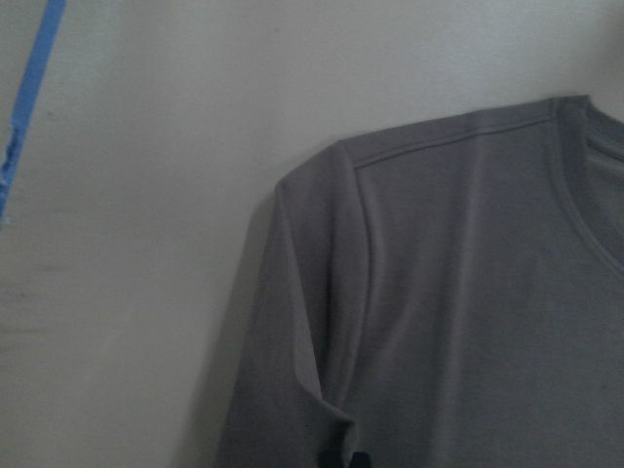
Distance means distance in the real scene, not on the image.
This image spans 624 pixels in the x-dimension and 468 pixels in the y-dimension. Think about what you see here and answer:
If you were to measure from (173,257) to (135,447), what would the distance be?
9.5cm

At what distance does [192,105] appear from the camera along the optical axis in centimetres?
24.9

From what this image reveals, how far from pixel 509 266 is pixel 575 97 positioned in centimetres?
11.7

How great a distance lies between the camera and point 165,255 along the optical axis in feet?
0.78

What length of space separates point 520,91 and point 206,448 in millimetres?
269

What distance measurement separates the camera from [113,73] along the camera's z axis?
24.6 cm

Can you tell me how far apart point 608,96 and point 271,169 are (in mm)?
217

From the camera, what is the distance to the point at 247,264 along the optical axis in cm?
24.1

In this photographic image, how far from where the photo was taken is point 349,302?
244 millimetres

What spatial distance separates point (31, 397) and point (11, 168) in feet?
0.38

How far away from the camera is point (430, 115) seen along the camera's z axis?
0.27 meters

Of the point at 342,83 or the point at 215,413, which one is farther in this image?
the point at 342,83

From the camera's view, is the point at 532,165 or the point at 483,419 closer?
the point at 483,419

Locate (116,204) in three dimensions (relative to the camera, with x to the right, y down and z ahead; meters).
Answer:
(-0.103, -0.017, 0.237)

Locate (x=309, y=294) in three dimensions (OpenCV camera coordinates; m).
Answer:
(-0.002, 0.031, 0.242)

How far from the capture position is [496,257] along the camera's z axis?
0.26 meters

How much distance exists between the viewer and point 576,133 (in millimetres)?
276

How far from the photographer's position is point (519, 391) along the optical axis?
248 mm

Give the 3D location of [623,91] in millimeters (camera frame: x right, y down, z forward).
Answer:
(196, -92, 284)

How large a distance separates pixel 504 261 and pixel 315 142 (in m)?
0.13
